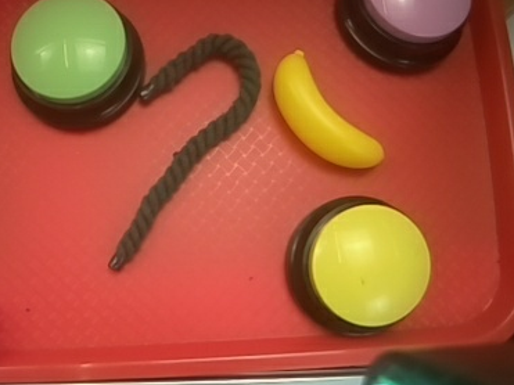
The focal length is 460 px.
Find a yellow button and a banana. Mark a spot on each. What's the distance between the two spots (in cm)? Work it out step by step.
Yellow button: pixel (366, 265), depth ≈ 27.2 cm
Banana: pixel (322, 112), depth ≈ 28.3 cm
Offset across the image ≈ 9.8 cm
Depth offset = 28.3 - 27.2 = 1.1 cm
Total distance = √(offset across the image² + depth offset²) = √(9.8² + 1.1²) = 9.9 cm
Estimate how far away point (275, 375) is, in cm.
29.8
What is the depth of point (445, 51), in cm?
29.4
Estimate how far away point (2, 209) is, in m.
0.31
